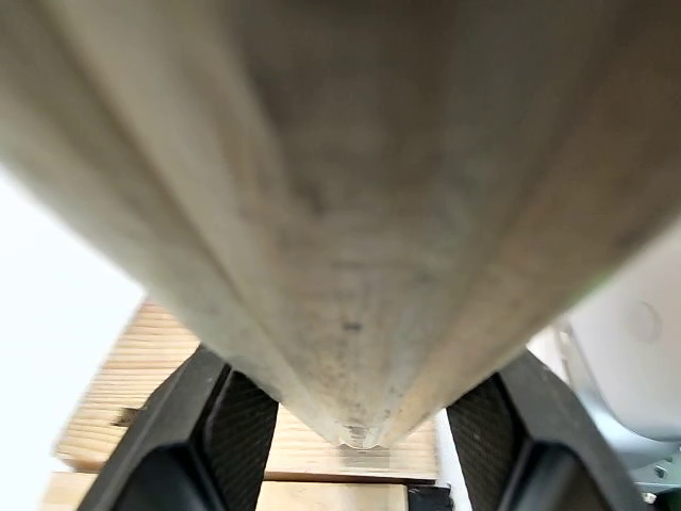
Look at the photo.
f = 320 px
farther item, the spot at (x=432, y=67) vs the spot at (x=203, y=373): The spot at (x=203, y=373).
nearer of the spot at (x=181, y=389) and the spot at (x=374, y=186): The spot at (x=374, y=186).
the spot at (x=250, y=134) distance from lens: 3.1 cm.
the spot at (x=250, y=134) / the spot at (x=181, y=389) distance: 5.1 cm.
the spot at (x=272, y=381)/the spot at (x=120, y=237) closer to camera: The spot at (x=120, y=237).
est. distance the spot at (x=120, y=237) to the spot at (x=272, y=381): 4.1 cm.
